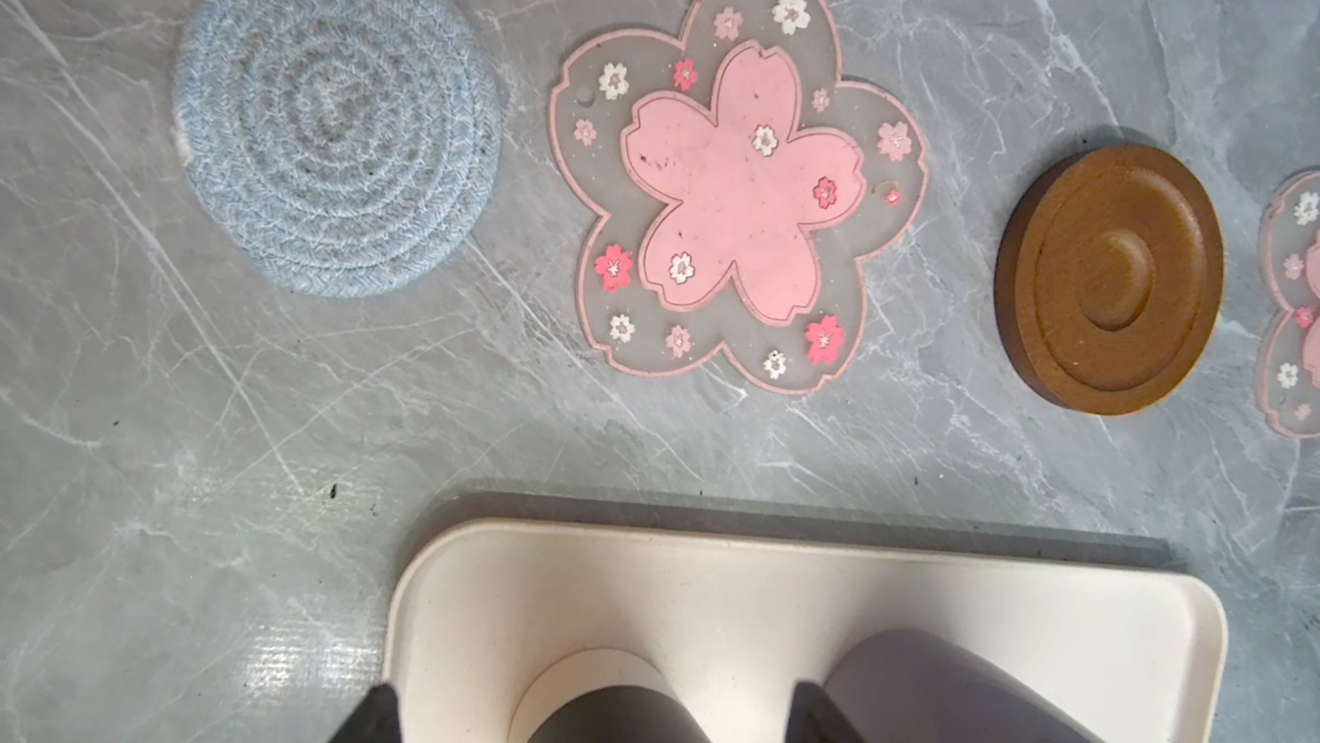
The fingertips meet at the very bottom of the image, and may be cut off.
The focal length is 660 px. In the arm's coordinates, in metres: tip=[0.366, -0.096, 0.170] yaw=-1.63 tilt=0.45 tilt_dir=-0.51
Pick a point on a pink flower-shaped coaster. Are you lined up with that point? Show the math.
Pink flower-shaped coaster: at (747, 169)
Going straight down, the gripper lands at: (503, 465)
Error right in the image ≈ 0.095 m
Error up in the image ≈ 0.106 m
Image right, in the arm's axes = (cos(yaw), sin(yaw)) = (cos(-1.63), sin(-1.63)) = (-0.059, -0.998)
Image up, in the arm's axes = (-sin(yaw), cos(yaw)) = (0.998, -0.059)
Move = error right · image right + error up · image up = 0.095 · (-0.059, -0.998) + 0.106 · (0.998, -0.059) = (0.100, -0.101) m
New position = tip + move = (0.366, -0.096) + (0.100, -0.101) = (0.466, -0.197) m
Length of the move = √(0.100² + (-0.101)²) = 0.142 m
Lined up (within 0.02 m)? 0.142 ≥ 0.02, so no
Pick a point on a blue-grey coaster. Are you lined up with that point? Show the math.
Blue-grey coaster: at (335, 78)
Going straight down, the gripper lands at: (503, 465)
Error right in the image ≈ -0.055 m
Error up in the image ≈ 0.127 m
Image right, in the arm's axes = (cos(yaw), sin(yaw)) = (cos(-1.63), sin(-1.63)) = (-0.059, -0.998)
Image up, in the arm's axes = (-sin(yaw), cos(yaw)) = (0.998, -0.059)
Move = error right · image right + error up · image up = -0.055 · (-0.059, -0.998) + 0.127 · (0.998, -0.059) = (0.130, 0.047) m
New position = tip + move = (0.366, -0.096) + (0.130, 0.047) = (0.496, -0.049) m
Length of the move = √(0.130² + 0.047²) = 0.138 m
Lined up (within 0.02 m)? 0.138 ≥ 0.02, so no
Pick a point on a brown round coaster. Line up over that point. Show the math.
Brown round coaster: at (1112, 263)
Going straight down, the gripper lands at: (503, 465)
Error right in the image ≈ 0.268 m
Error up in the image ≈ 0.072 m
Image right, in the arm's axes = (cos(yaw), sin(yaw)) = (cos(-1.63), sin(-1.63)) = (-0.059, -0.998)
Image up, in the arm's axes = (-sin(yaw), cos(yaw)) = (0.998, -0.059)
Move = error right · image right + error up · image up = 0.268 · (-0.059, -0.998) + 0.072 · (0.998, -0.059) = (0.056, -0.272) m
New position = tip + move = (0.366, -0.096) + (0.056, -0.272) = (0.422, -0.368) m
Length of the move = √(0.056² + (-0.272)²) = 0.278 m
Already lined up (within 0.02 m)? 0.278 ≥ 0.02, so no
